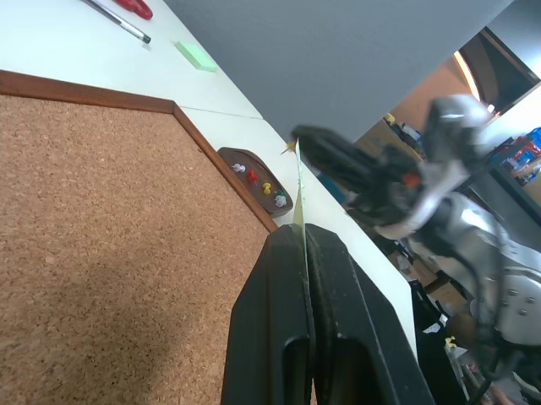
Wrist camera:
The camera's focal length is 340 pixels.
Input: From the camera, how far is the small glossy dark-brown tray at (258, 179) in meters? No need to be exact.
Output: 0.37
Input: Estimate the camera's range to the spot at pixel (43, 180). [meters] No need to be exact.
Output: 0.16
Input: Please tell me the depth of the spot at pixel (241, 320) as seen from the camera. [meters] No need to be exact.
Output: 0.06
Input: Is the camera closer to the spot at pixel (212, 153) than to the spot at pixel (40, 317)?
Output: no
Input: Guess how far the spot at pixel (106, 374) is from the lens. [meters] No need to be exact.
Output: 0.12
